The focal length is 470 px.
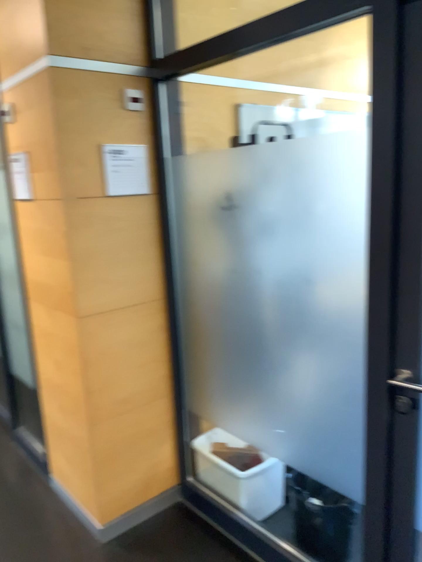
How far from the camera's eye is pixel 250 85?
8.09 feet

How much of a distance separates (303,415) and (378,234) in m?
0.76

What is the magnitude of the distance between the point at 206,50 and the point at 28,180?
1062mm

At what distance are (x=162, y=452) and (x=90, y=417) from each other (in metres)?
0.47

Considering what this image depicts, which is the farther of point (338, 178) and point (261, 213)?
point (261, 213)

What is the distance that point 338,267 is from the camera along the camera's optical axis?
1539mm

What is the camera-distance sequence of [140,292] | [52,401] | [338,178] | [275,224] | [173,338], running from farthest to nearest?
1. [52,401]
2. [173,338]
3. [140,292]
4. [275,224]
5. [338,178]

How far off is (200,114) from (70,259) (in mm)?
918

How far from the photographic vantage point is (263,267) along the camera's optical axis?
181 centimetres

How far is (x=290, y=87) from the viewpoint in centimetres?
265

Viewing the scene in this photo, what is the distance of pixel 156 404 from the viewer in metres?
2.30

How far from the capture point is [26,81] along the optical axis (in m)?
2.07

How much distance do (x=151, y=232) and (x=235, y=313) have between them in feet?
1.79

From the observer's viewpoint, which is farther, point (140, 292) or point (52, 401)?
point (52, 401)

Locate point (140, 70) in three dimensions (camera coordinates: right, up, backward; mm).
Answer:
(-297, 876, -2016)

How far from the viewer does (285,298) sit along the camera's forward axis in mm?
1743

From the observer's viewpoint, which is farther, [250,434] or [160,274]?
[160,274]

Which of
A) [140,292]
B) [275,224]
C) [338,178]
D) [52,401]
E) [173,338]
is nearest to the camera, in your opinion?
[338,178]

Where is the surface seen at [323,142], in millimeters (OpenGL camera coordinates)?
(360, 422, -1503)

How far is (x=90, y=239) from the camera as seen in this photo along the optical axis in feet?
6.51

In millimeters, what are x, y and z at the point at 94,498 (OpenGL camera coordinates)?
(-546, -1058, -2229)

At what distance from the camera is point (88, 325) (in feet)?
6.69

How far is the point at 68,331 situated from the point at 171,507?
107 cm
